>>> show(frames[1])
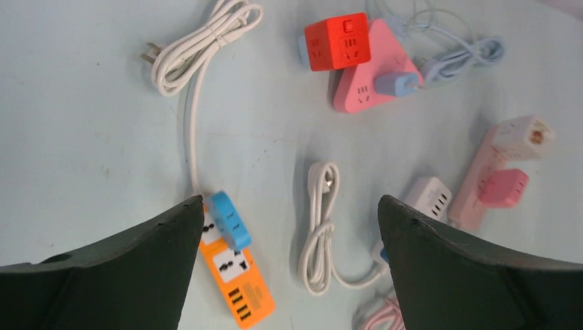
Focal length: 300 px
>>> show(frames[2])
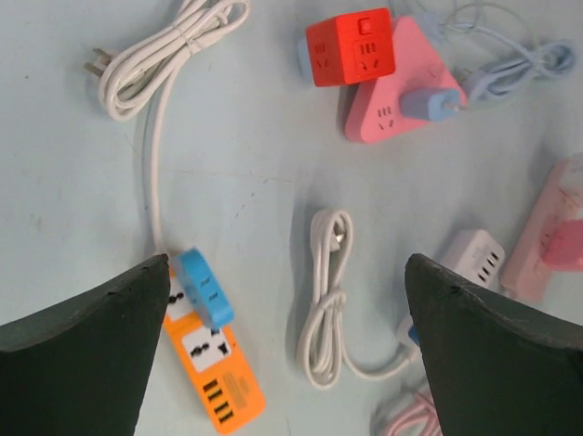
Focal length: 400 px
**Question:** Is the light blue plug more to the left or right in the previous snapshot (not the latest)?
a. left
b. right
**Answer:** b.

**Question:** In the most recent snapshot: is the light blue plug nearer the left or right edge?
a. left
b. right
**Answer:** b.

